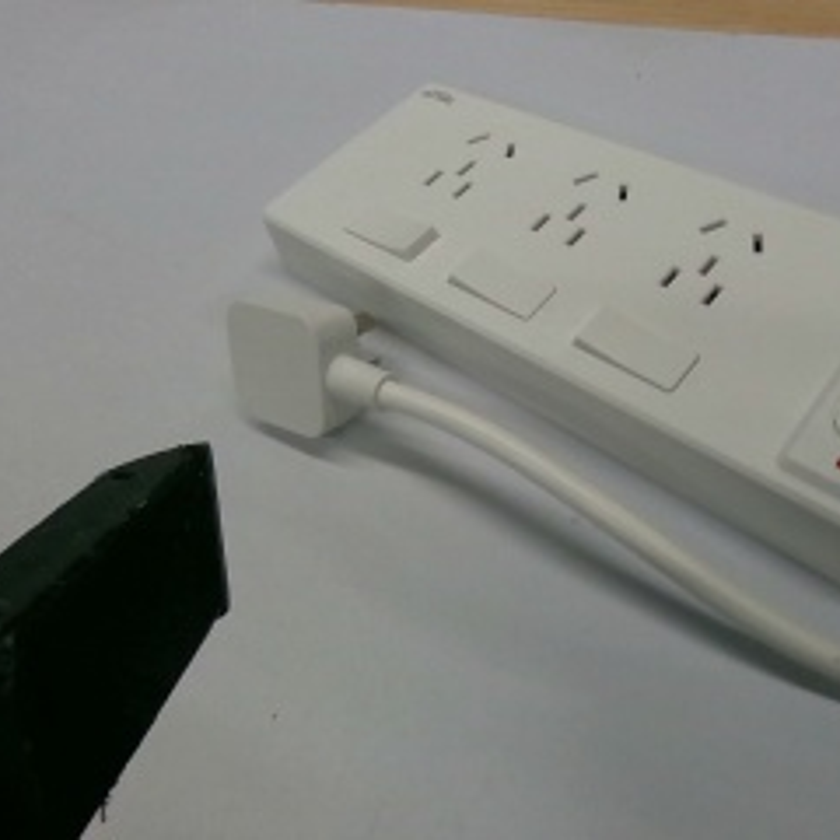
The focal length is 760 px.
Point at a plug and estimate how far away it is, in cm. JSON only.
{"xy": [292, 337], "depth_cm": 19.9}
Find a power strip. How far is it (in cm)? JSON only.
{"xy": [771, 351], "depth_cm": 18.6}
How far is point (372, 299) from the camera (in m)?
0.23
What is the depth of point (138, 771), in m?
0.17
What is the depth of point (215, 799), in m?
0.17
